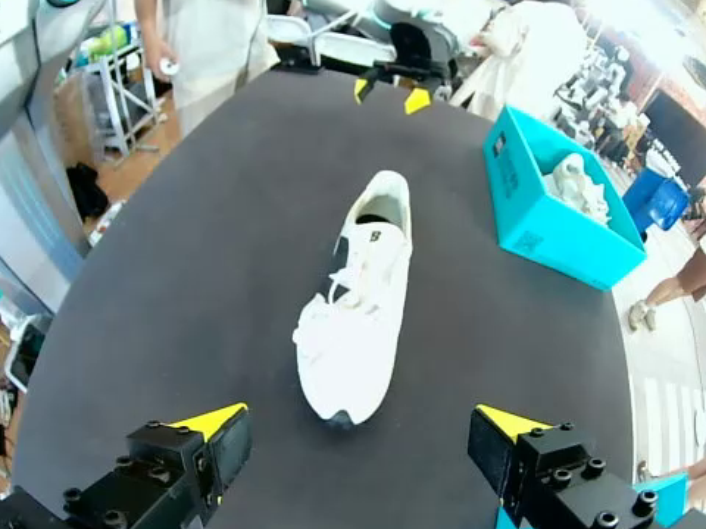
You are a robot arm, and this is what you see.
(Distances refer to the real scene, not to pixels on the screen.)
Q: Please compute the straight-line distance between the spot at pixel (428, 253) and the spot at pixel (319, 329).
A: 24.2 cm.
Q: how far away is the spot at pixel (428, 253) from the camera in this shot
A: 45.9 cm.
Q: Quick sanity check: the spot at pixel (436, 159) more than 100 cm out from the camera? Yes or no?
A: No.
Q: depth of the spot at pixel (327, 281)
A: 39.8 cm.
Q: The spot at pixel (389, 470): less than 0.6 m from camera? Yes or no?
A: Yes.
